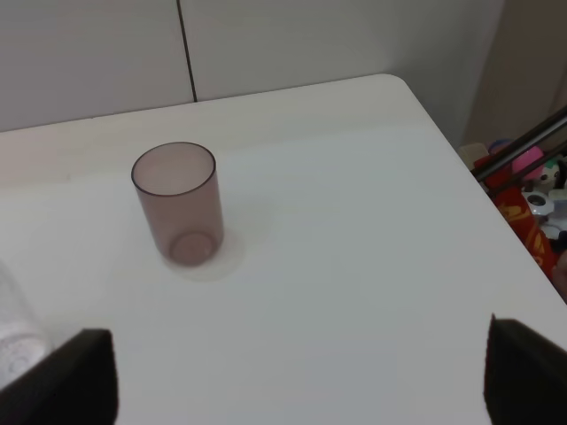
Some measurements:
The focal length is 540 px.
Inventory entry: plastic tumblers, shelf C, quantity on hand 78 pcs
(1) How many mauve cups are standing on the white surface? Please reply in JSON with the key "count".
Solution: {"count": 1}
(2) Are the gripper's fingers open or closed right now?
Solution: The gripper is open, with its two dark fingers far apart.
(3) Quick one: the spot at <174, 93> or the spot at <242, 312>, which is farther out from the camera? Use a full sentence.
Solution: Of the spot at <242, 312> and the spot at <174, 93>, the one farther from the camera is the spot at <174, 93>.
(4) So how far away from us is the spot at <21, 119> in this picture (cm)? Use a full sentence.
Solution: Along the camera's viewing axis, the spot at <21, 119> is 65 cm out.
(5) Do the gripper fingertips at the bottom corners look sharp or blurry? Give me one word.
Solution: Blurry
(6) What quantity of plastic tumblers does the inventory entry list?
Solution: 78 pcs
